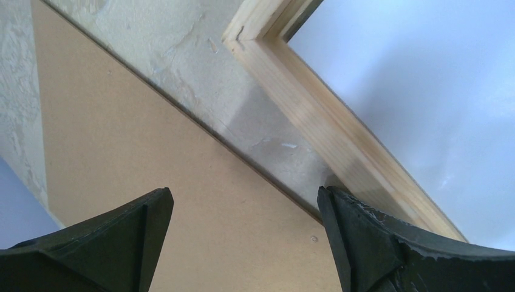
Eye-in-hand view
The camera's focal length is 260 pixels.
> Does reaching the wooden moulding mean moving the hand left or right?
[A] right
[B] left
A
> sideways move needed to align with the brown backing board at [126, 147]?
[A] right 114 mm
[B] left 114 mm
B
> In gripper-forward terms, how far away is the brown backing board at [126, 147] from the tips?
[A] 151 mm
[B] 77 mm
B
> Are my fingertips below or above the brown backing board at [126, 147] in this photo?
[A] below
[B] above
A
